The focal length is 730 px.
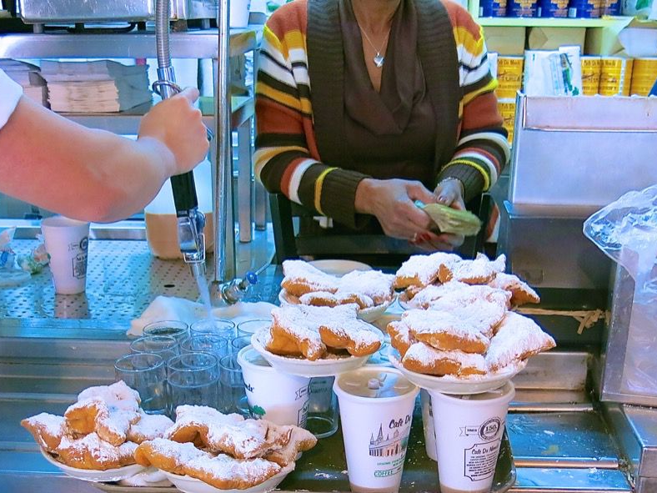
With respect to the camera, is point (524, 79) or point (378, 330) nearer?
point (378, 330)

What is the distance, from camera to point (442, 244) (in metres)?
1.78

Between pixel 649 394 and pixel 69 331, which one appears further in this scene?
pixel 69 331

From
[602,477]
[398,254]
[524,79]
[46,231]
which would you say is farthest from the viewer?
[524,79]

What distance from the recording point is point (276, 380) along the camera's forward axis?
887mm

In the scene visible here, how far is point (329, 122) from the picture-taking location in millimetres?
1884

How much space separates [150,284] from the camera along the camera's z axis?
153 cm

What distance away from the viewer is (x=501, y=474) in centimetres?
88

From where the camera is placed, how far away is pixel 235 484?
77 cm

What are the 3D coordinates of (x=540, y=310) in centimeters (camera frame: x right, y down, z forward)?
(35, 11, 120)

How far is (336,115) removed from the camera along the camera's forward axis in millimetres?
1876

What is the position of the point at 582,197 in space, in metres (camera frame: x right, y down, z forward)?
(0.42, -0.08, 1.21)

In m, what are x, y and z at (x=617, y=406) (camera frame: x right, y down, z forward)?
(0.41, 0.23, 1.04)

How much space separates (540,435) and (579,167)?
44 centimetres

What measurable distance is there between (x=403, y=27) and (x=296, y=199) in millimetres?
530

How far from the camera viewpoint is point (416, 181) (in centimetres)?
183

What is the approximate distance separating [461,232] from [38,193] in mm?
1134

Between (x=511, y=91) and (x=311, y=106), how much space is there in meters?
1.22

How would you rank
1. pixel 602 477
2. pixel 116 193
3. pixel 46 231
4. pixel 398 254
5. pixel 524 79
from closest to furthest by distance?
pixel 116 193, pixel 602 477, pixel 46 231, pixel 398 254, pixel 524 79

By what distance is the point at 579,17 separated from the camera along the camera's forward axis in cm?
284

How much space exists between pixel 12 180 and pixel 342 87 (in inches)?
49.3

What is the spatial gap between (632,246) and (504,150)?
102cm

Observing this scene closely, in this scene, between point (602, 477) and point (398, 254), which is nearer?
point (602, 477)
